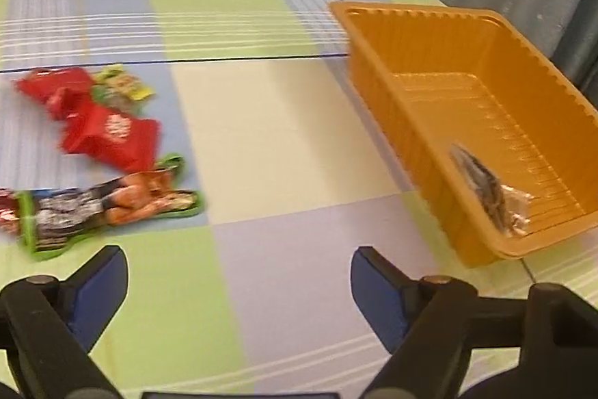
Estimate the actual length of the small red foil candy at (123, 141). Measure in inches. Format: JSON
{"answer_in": 2.5}
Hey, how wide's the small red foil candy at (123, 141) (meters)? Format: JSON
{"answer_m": 0.036}
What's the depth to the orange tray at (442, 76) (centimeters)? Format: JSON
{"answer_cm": 49.5}
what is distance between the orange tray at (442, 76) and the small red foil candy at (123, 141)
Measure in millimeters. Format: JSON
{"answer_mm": 334}
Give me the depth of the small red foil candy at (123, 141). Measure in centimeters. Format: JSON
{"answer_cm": 33.5}
